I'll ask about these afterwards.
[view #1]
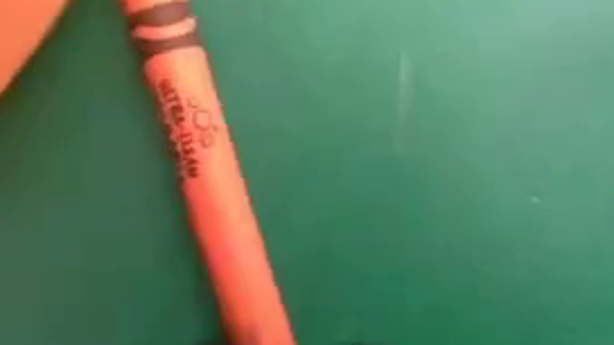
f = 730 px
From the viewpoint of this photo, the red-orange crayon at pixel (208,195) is 94mm away.
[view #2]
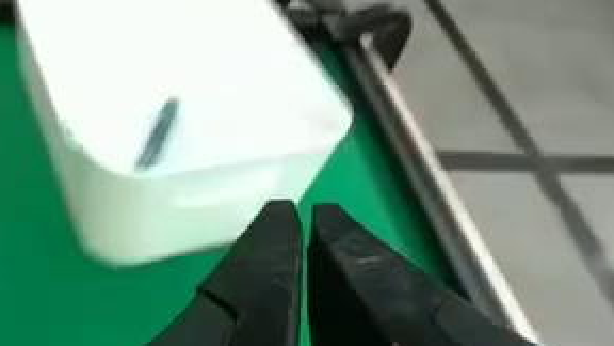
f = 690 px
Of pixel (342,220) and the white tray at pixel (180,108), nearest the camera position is pixel (342,220).
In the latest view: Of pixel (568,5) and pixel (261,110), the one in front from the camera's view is pixel (261,110).
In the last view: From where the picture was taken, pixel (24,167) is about 375mm away.
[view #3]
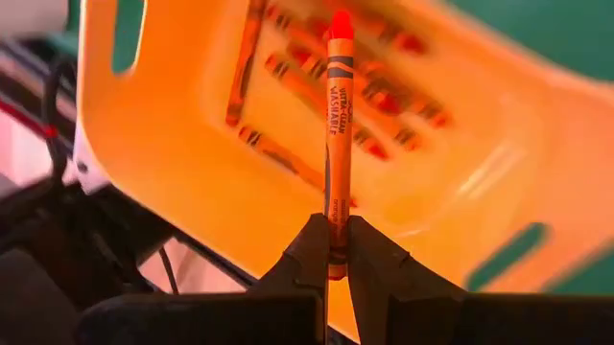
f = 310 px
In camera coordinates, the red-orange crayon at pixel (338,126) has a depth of 93mm.
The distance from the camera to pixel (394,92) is 170mm.
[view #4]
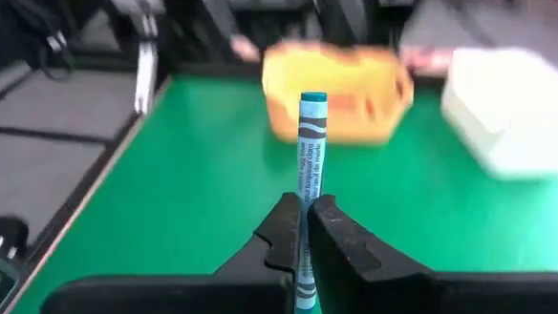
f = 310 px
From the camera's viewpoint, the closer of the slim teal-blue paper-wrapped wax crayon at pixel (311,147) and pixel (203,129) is the slim teal-blue paper-wrapped wax crayon at pixel (311,147).
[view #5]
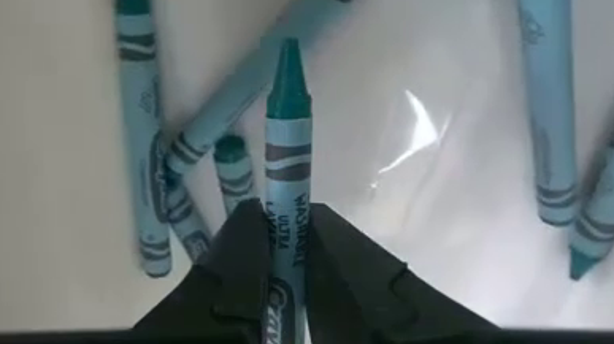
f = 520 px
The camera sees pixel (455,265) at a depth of 165mm.
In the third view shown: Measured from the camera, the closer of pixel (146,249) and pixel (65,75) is pixel (146,249).
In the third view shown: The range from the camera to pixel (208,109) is 205mm.
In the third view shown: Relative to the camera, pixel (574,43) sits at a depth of 141mm.
